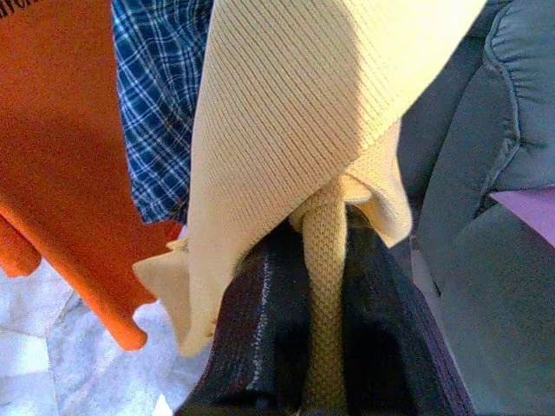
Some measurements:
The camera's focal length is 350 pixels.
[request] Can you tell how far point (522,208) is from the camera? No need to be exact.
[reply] 0.39 m
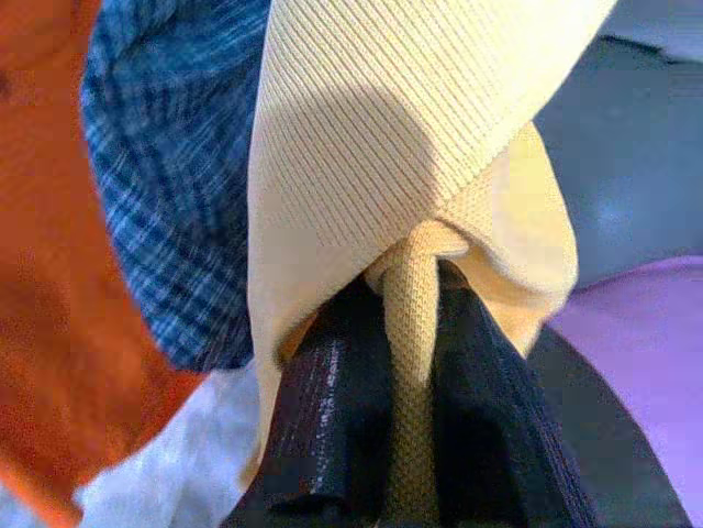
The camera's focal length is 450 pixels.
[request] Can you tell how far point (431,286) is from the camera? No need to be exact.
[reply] 0.07 m
